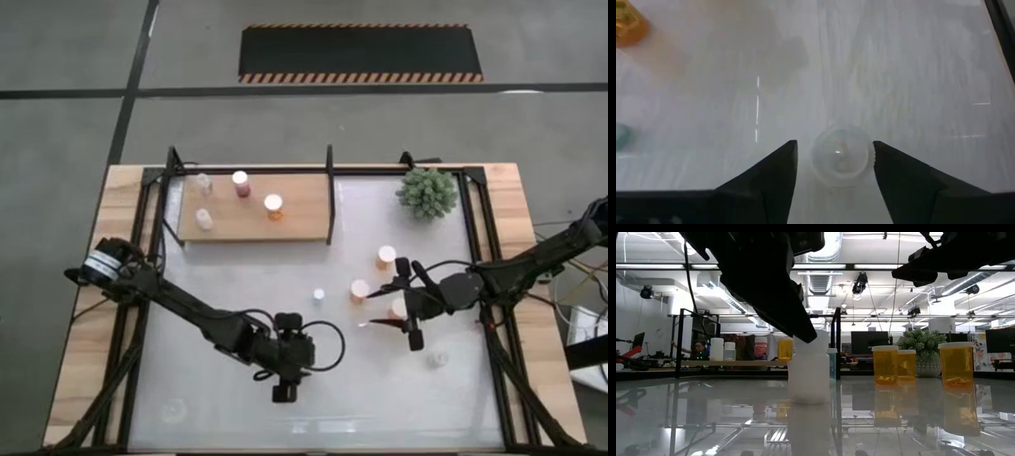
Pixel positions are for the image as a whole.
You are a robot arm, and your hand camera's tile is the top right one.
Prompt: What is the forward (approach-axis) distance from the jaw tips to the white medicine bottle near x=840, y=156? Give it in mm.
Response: 61

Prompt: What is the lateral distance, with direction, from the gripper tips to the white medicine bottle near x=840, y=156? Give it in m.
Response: right by 0.011

